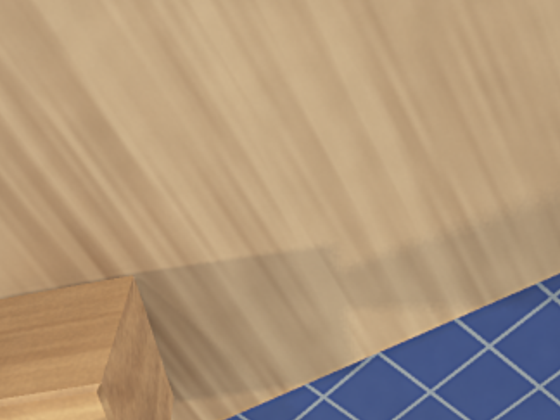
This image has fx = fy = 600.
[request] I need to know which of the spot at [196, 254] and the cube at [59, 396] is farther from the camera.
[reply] the spot at [196, 254]
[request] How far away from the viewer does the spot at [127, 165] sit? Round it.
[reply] 11 centimeters
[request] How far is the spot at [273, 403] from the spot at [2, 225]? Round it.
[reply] 7 centimeters
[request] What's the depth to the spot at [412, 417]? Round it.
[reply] 14 centimeters
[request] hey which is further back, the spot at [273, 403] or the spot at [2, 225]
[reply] the spot at [273, 403]
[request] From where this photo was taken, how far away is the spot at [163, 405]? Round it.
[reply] 12 centimeters
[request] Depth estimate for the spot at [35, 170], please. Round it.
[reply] 10 centimeters
